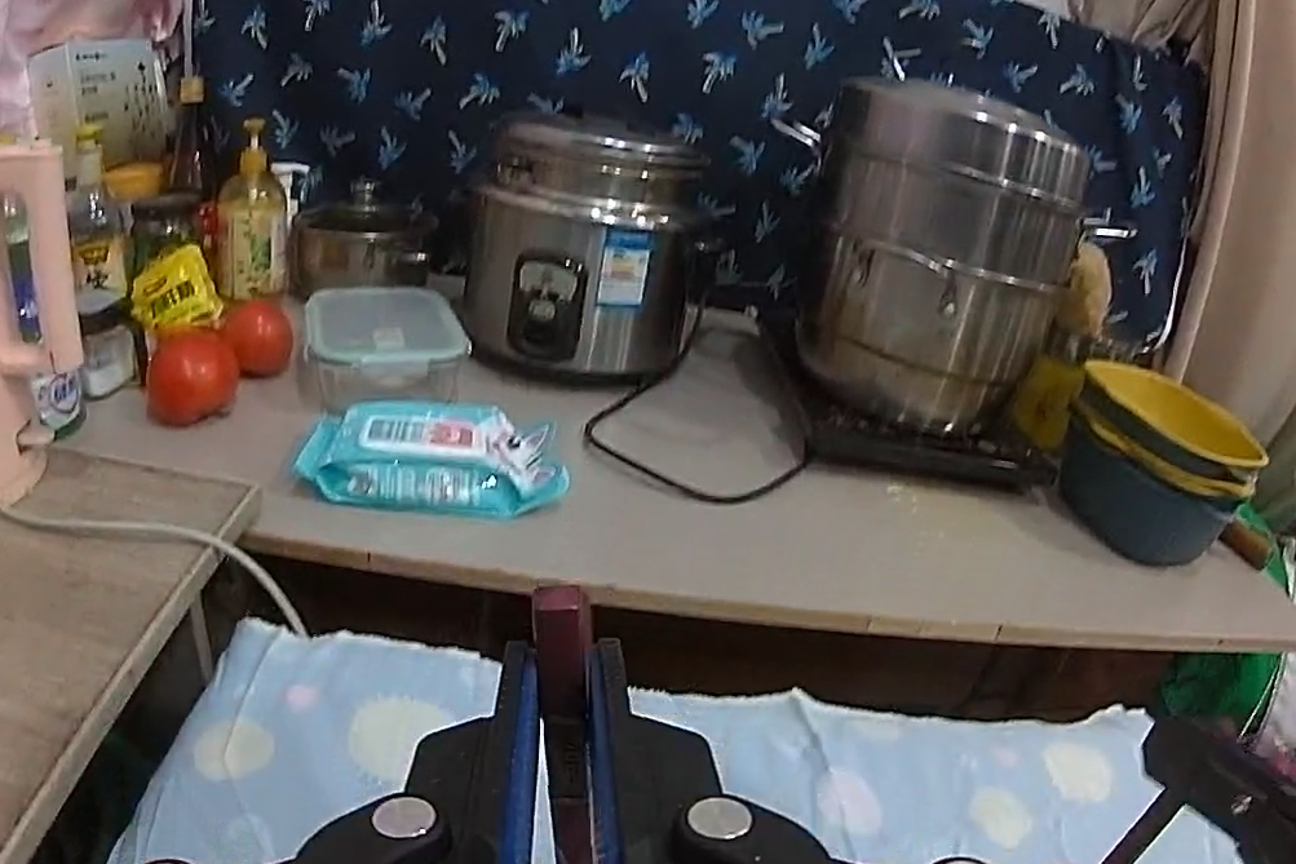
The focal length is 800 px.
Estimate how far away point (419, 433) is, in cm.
59.6
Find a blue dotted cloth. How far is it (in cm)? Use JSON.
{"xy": [297, 734], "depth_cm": 39.4}
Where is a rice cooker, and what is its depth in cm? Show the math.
Position in the image: (584, 261)
Opposite edges: (581, 380), (597, 118)
Span in the image = √((597 − 581)² + (380 − 118)²) = 262 px
Actual span ≈ 25.8 cm
Depth = focal length × actual span / span in the image = 800 × 25.8 / 262 = 78.8 cm
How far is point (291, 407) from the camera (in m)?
0.696
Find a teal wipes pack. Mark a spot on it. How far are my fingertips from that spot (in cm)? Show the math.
Where the fingertips would meet: at (561, 663), depth ≈ 13.1 cm
Teal wipes pack: at (390, 453), depth ≈ 57.1 cm
Forward = object depth − fingertip depth = 57.1 − 13.1 = 44.0 cm
Right of the fingertips ≈ -12.5 cm
Down from the fingertips ≈ -3.6 cm
Distance = √(forward² + right² + down²) = √(44.0² + (-12.5)² + (-3.6)²) = 45.9 cm
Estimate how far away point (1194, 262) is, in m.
0.827
